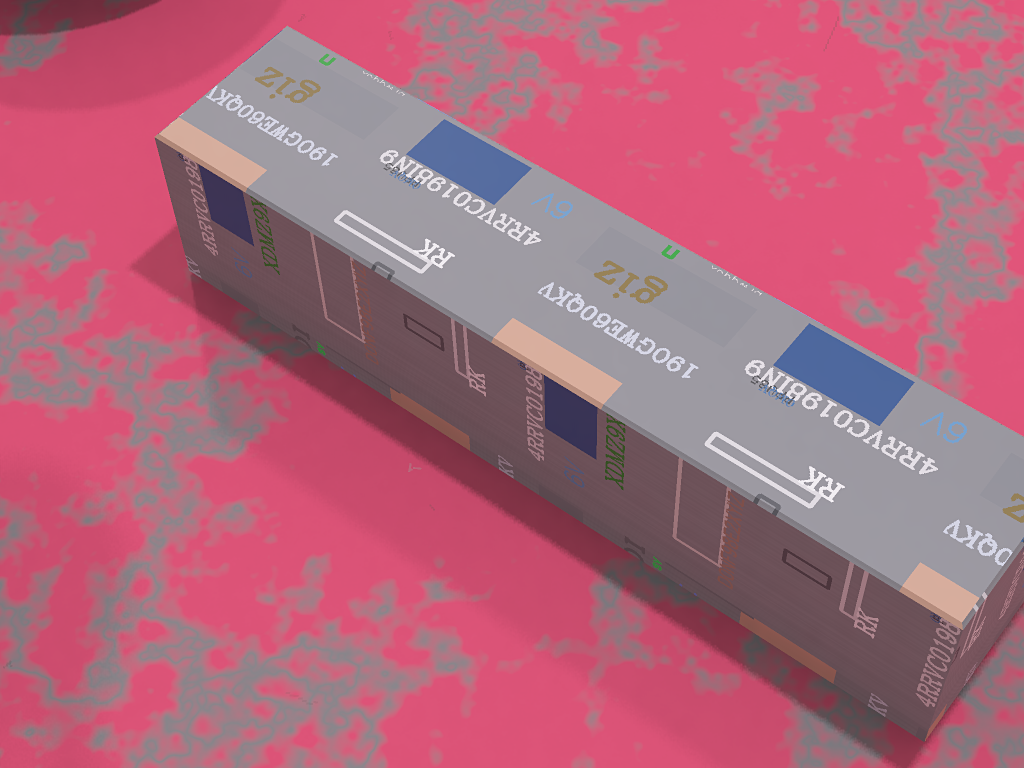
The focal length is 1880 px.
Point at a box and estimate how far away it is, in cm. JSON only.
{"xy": [612, 373], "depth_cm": 36.5}
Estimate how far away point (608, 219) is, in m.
0.388
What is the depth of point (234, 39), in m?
0.490
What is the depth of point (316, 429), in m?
0.417
